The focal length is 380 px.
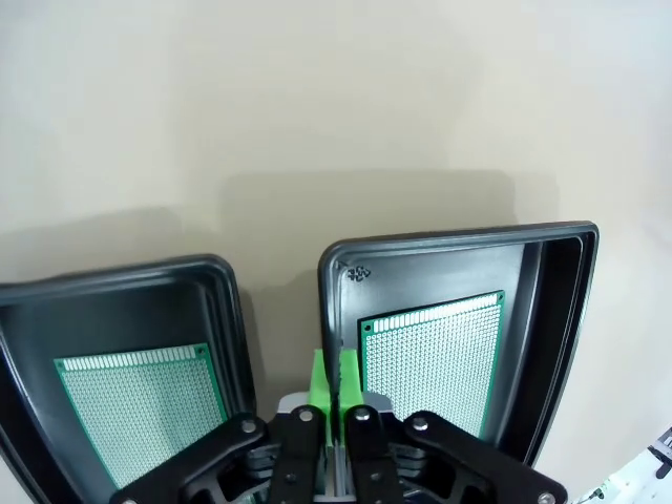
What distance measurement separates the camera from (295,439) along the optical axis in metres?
0.10

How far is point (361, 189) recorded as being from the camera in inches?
6.32

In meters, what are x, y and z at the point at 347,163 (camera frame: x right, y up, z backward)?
(0.005, 0.039, -0.156)

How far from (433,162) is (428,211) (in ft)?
0.07

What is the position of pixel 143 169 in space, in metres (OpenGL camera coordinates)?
(-0.077, 0.035, -0.135)

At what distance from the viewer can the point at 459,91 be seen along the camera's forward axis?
6.30 inches

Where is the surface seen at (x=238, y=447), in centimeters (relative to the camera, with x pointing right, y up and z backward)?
(-2.7, -5.3, -9.3)

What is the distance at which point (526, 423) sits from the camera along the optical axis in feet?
0.59

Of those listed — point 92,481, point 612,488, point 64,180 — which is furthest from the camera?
point 612,488

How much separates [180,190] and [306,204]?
0.171 ft

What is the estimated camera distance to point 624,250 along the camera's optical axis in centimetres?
22.2

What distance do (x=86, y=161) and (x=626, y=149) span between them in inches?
12.36

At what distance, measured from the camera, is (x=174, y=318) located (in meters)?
0.15

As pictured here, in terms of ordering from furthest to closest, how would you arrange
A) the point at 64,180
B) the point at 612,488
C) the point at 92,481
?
1. the point at 612,488
2. the point at 92,481
3. the point at 64,180

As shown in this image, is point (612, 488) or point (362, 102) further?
point (612, 488)

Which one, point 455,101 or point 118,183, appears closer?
point 118,183

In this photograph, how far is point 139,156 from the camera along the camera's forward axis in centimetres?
13.3

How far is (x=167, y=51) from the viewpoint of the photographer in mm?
125

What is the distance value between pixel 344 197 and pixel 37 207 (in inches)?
5.35

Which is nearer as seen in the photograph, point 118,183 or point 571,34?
point 118,183

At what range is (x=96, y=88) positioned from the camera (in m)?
0.12

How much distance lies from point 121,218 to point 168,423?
10.2cm

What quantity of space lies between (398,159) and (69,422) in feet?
0.69
